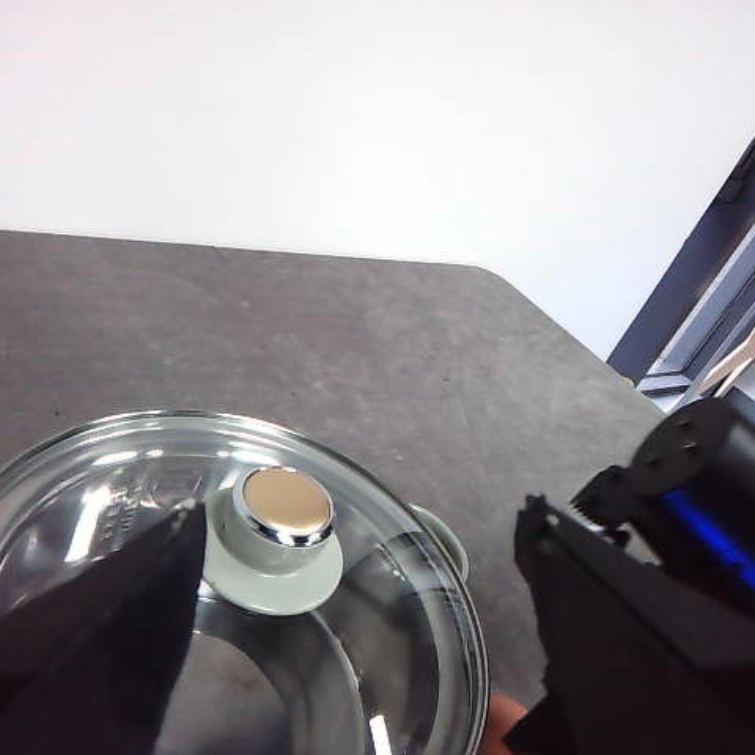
* **the knob seen at (285, 507) horizontal offset from tool tip:** left by 33 mm
* **the lid seen at (87, 504) horizontal offset from tool tip:** left by 138 mm
* **the knob seen at (285, 507) depth value:** 295 mm
* **gripper advance to level with the lid seen at (87, 504):** 197 mm
